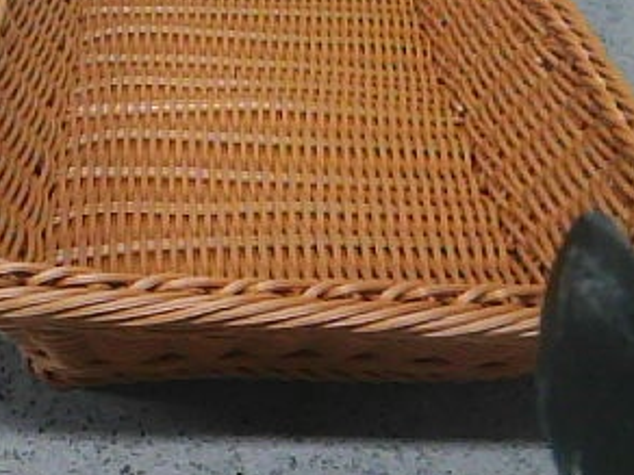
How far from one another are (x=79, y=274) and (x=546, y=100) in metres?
0.214

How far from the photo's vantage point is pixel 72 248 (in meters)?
0.371

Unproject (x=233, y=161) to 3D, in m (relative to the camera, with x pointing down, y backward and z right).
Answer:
(-0.030, -0.424, -0.033)

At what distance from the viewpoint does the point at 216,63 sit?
47.8cm

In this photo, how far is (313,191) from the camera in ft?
1.361

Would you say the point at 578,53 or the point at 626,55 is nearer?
the point at 578,53

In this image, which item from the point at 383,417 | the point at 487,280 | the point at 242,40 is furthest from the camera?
the point at 242,40

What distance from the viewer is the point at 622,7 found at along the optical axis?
595mm

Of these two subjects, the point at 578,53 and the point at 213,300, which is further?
the point at 578,53

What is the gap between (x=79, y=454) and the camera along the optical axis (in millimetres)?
322

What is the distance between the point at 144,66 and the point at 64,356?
0.187 m

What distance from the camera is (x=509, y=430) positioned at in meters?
0.353

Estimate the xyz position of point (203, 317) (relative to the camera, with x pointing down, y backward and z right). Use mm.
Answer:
(21, -282, -30)

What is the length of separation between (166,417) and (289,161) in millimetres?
131

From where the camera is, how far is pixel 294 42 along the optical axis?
502 millimetres

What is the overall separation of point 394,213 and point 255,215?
5.4 cm

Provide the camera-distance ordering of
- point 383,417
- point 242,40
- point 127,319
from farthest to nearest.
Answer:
point 242,40
point 383,417
point 127,319

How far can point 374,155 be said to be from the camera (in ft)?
1.440

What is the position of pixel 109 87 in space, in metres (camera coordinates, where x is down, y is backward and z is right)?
(-0.064, -0.453, -0.090)

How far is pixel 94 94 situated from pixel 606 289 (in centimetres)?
37.6

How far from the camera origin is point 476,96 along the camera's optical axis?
46.1 cm

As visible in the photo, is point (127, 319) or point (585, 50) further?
point (585, 50)

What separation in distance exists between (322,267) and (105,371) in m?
0.090
